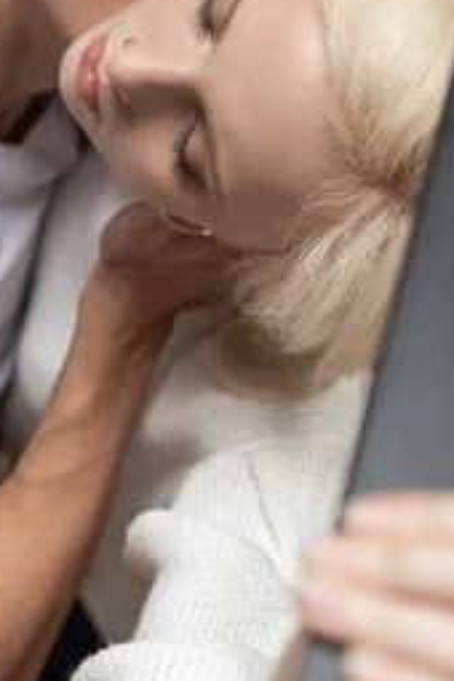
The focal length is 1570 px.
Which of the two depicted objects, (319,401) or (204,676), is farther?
(319,401)

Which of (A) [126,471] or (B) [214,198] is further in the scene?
(A) [126,471]

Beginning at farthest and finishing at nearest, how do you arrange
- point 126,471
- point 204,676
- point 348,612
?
point 126,471 → point 204,676 → point 348,612

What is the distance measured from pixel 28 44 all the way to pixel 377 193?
358 millimetres

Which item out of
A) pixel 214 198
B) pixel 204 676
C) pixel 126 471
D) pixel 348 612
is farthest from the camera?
pixel 126 471

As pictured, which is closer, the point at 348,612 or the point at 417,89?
the point at 348,612

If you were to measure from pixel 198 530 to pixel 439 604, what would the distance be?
0.45 m

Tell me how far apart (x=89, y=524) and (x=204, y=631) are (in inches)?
9.9

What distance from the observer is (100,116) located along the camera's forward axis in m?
0.95

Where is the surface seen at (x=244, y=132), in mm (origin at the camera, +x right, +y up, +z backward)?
(10, 116, -866)

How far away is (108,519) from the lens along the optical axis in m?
1.11

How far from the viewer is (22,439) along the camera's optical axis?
1.28 m

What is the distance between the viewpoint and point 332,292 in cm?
88

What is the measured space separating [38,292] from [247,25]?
38 cm

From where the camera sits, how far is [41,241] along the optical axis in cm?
121

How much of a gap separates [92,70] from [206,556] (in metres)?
0.31

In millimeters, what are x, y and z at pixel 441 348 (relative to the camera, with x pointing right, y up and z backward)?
(61, -2, -451)

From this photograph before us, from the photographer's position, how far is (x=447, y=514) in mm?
426

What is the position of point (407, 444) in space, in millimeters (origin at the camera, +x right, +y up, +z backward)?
(49, -28, -439)

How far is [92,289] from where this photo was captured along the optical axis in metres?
1.03

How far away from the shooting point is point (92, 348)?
101 centimetres

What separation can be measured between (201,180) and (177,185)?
0.05 ft

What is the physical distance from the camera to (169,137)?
3.00 ft
